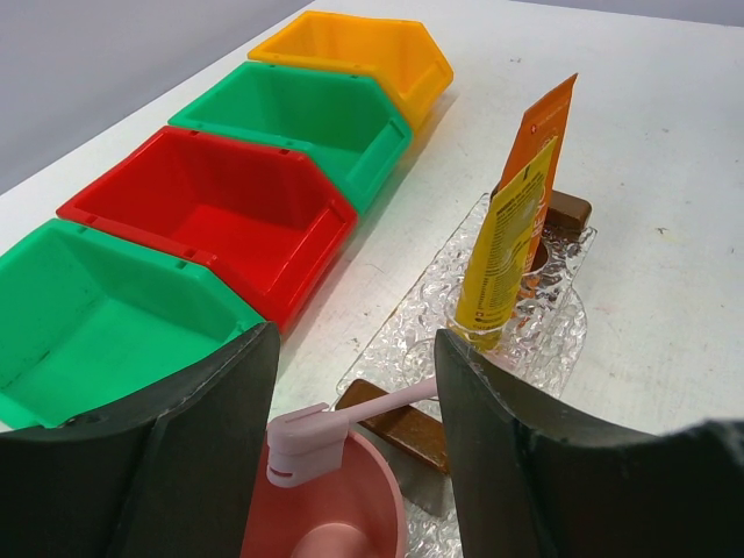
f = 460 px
**Question:** Is the pink cup inside 0.08 metres of the manipulator's finger tips?
[a] No
[b] Yes
**Answer:** a

